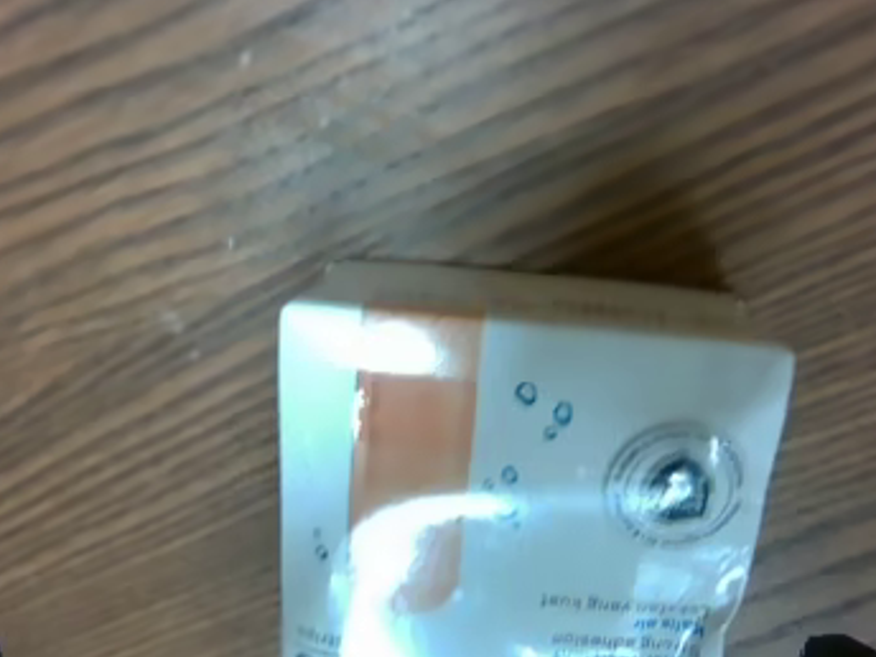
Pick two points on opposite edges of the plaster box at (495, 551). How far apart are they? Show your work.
Physical size ≈ 7.5 cm
Opposite edges: (281, 551), (752, 551)
Apparent size = 752 − 281 = 471 px
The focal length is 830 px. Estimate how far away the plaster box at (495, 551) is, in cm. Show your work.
Depth = focal length × physical size / apparent size = 830 × 7.5 / 471 = 13.2 cm
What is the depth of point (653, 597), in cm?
13.2
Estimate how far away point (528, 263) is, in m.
0.160
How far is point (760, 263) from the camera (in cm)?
15.4
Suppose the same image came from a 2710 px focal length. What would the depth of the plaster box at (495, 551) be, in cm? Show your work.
Depth = focal length × physical size / apparent size = 2710 × 7.5 / 471 = 43.2 cm
